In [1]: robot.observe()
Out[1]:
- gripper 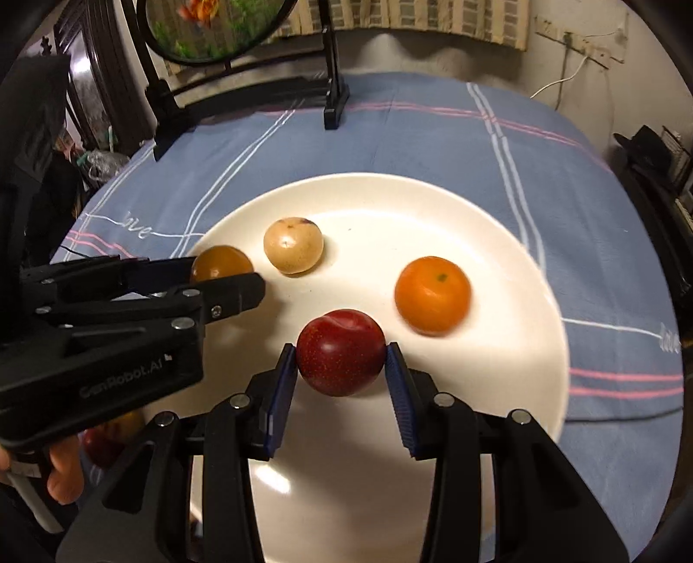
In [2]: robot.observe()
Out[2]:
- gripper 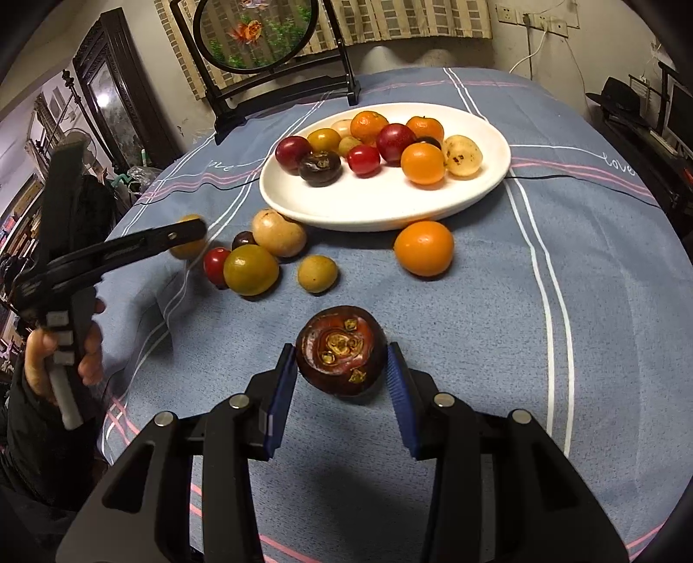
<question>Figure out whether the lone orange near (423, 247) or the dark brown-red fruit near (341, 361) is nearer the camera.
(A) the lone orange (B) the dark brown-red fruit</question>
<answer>B</answer>
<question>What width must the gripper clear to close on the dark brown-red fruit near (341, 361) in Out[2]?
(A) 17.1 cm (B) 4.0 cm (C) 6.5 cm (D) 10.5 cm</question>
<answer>B</answer>
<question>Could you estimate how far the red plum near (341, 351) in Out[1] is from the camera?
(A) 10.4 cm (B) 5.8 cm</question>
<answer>A</answer>
